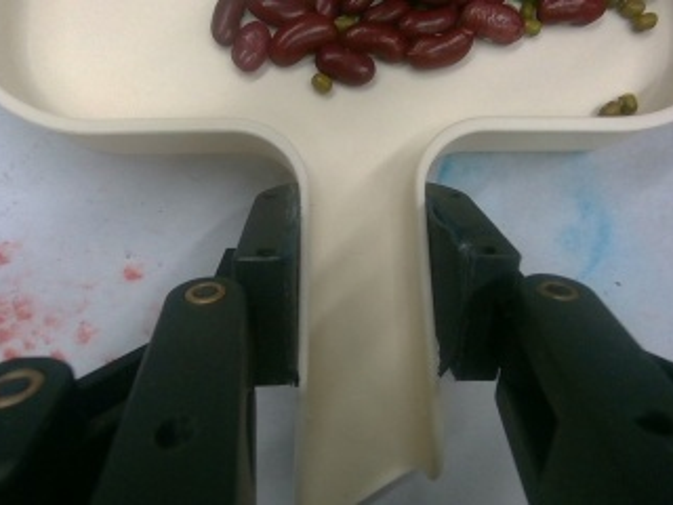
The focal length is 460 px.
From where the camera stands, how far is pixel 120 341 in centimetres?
10.9

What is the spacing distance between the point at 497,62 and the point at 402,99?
2.5cm

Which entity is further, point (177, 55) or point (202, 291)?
point (177, 55)

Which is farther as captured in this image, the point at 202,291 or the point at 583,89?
the point at 583,89

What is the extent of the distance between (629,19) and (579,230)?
52 millimetres

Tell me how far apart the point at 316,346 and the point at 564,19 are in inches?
3.81

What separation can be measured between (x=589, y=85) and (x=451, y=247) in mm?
65

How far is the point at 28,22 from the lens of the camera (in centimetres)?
10.9

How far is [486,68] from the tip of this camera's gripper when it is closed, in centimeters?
5.1

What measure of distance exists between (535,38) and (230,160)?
80 millimetres

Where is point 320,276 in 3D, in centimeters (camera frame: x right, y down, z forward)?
(-0.3, 0.5, 9.9)

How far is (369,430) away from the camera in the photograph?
0.10 m

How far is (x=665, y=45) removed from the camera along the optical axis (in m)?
0.11

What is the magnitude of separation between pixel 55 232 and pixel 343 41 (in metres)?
0.09

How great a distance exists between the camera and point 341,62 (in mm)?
105

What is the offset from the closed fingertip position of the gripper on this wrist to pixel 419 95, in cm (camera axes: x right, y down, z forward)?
(1.5, -3.3, 0.0)

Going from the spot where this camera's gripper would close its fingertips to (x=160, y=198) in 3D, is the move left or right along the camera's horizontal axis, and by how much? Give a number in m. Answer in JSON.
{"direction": "left", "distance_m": 0.048}

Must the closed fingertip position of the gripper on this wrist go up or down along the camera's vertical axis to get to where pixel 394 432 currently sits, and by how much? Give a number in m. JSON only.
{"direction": "down", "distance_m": 0.042}

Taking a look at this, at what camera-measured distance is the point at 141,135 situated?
88 millimetres

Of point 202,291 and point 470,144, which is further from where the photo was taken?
point 470,144

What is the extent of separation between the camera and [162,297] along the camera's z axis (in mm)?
111

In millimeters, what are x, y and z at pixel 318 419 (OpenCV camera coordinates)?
(-4, 35, 95)

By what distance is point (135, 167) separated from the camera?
11.5cm

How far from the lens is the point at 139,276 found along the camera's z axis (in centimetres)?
11.2

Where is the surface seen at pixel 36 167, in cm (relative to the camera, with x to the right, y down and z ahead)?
(-7.6, -2.2, 11.5)
